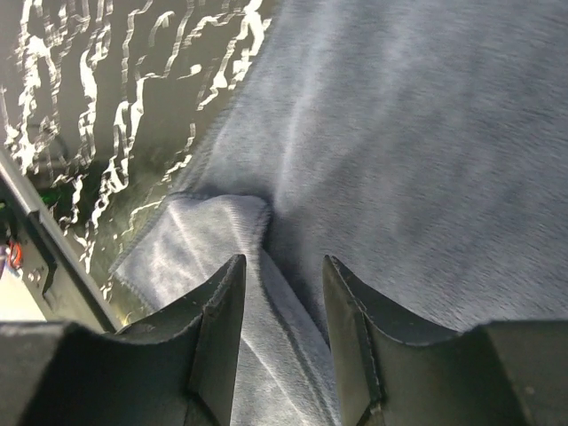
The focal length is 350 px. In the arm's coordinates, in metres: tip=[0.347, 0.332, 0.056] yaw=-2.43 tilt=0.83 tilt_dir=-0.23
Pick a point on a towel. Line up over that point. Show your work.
Towel: at (399, 133)
Going straight down, the gripper lands at: (328, 237)
Gap right in the image ≈ 0.034 m
Gap up in the image ≈ 0.054 m
Image right, in the arm's axes = (cos(yaw), sin(yaw)) = (cos(-2.43), sin(-2.43)) = (-0.757, -0.653)
Image up, in the arm's axes = (-sin(yaw), cos(yaw)) = (0.653, -0.757)
Move = gap right * image right + gap up * image up = 0.034 * (-0.757, -0.653) + 0.054 * (0.653, -0.757) = (0.010, -0.063) m
Goal = tip + move = (0.347, 0.332) + (0.010, -0.063) = (0.357, 0.269) m
Distance to move = sqrt(0.010^2 + (-0.063)^2) = 0.064 m
Lined up to begin with (within 0.02 m)? 0.064 >= 0.02, so no
